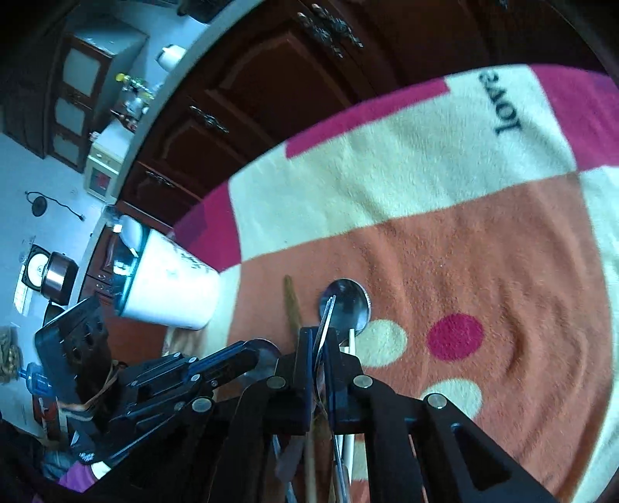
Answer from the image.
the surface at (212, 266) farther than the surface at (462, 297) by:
190 millimetres
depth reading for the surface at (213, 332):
270 millimetres
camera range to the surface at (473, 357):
106 millimetres
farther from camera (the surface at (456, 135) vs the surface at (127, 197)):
The surface at (127, 197)
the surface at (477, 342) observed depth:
107 millimetres
